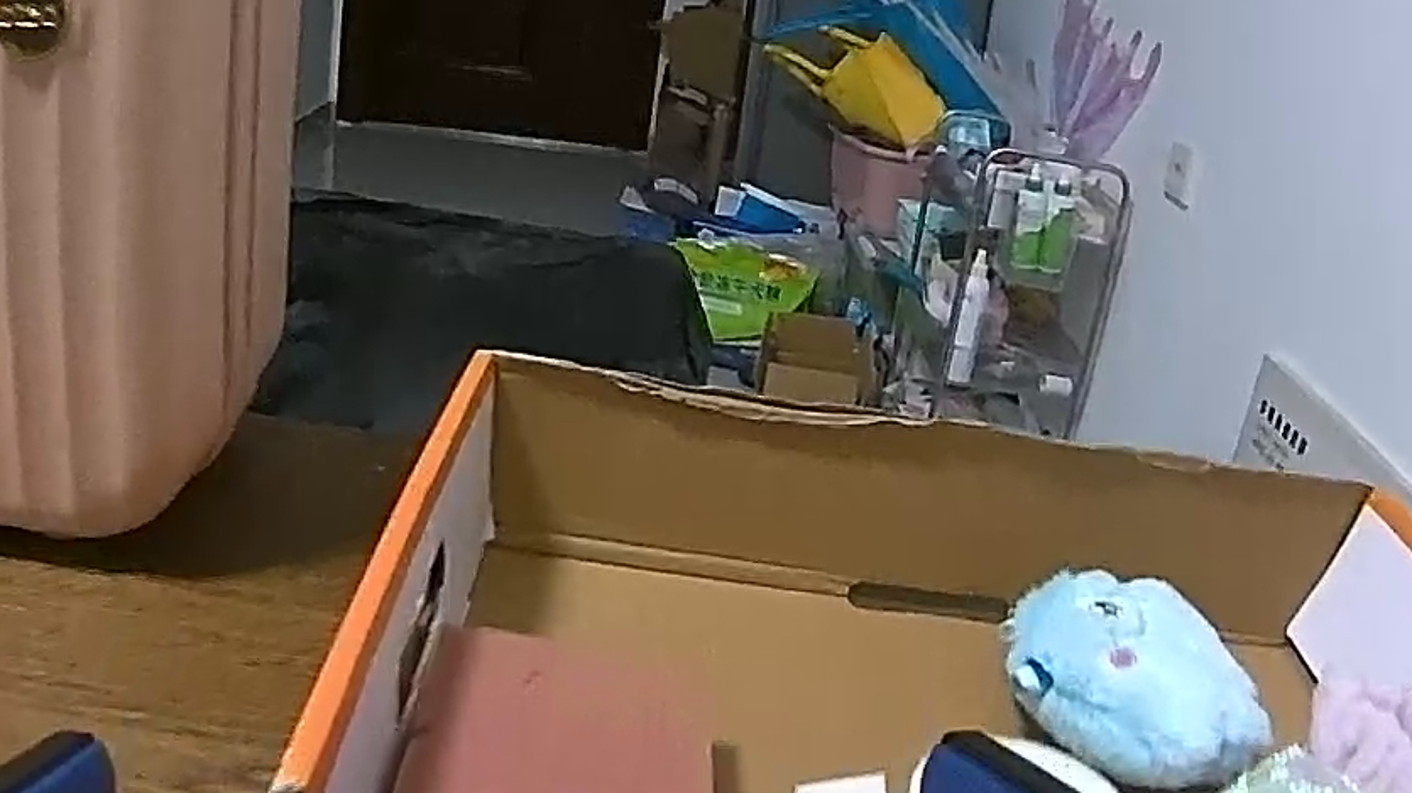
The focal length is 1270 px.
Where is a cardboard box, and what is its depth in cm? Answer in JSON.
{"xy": [814, 360], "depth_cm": 208.2}
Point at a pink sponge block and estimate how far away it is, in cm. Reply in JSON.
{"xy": [541, 749], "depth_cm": 28.4}
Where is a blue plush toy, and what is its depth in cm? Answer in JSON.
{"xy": [1123, 673], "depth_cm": 32.4}
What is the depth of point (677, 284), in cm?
113.5
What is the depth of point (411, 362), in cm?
120.9
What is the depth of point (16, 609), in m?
0.368
